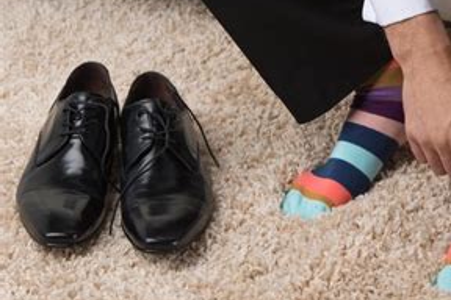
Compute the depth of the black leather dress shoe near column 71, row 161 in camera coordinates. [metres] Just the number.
2.20
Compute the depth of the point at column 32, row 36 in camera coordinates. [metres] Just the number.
2.62
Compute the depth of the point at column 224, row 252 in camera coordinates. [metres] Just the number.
2.12
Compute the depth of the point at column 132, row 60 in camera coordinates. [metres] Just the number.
2.53
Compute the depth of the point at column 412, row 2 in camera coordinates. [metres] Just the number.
2.02
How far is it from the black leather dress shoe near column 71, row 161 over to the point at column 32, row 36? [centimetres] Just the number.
46
